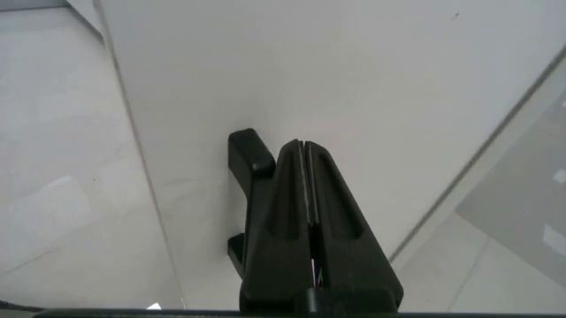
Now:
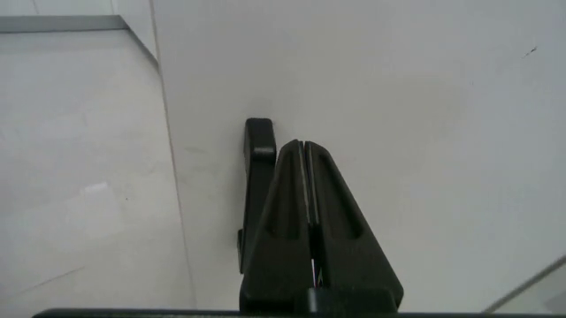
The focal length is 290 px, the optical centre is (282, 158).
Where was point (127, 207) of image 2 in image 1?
[97, 187]
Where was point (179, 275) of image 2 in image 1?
[159, 242]
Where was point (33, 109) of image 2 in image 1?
out of view
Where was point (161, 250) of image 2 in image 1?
[137, 223]
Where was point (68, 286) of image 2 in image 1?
[49, 265]
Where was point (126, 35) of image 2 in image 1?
[67, 13]
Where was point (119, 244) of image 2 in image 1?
[95, 222]
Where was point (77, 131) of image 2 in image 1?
[30, 117]
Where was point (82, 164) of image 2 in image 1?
[42, 150]
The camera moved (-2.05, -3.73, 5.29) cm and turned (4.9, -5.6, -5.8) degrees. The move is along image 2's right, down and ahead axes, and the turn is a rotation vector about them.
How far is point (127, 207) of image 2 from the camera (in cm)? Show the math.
Match in image 1: (97, 187)
Lens distortion: small
Without the rotation = (97, 187) rotated by (-4.9, 5.6, 5.8) degrees = (130, 193)
Shift in y = 193 - 207 = -14 px
Pixels from centre = 193 - 158 = 35 px
Depth = (focal length * move down - pixels from centre * move ahead) / shift = (290 * (-3.73) - 35 * 5.29) / (-14) = (-1081.7 - 185.15) / (-14) = -1266.85 / (-14) = 90.5 cm
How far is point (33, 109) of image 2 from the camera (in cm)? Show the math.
Match in image 1: out of view, so can't triangulate
Depth by eye ≈ 109.7 cm
